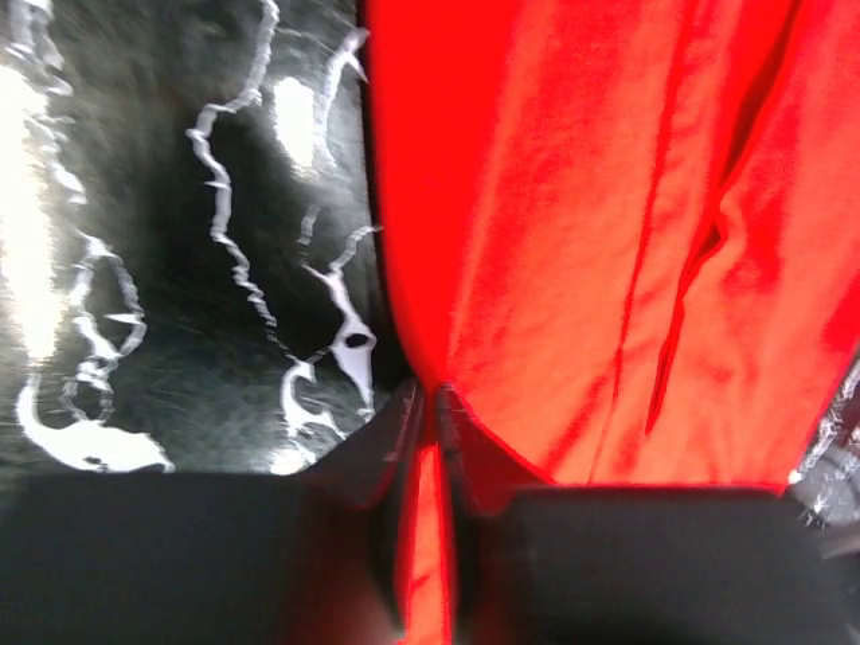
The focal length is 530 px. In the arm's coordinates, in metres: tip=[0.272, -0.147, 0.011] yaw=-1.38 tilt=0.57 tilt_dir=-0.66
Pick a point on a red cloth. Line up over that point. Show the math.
Red cloth: at (620, 194)
Spot straight below the gripper: (425, 395)
Error right in the image ~ 0.061 m
Error up in the image ~ 0.051 m
Image right, in the arm's axes = (cos(yaw), sin(yaw)) = (cos(-1.38), sin(-1.38)) = (0.190, -0.982)
Image up, in the arm's axes = (-sin(yaw), cos(yaw)) = (0.982, 0.190)
Move = error right * image right + error up * image up = 0.061 * (0.190, -0.982) + 0.051 * (0.982, 0.190) = (0.062, -0.050) m
New position = tip + move = (0.272, -0.147) + (0.062, -0.050) = (0.334, -0.197) m
Length of the move = sqrt(0.062**2 + (-0.050)**2) = 0.080 m
Already lined up (within 0.02 m)? 0.080 >= 0.02, so no
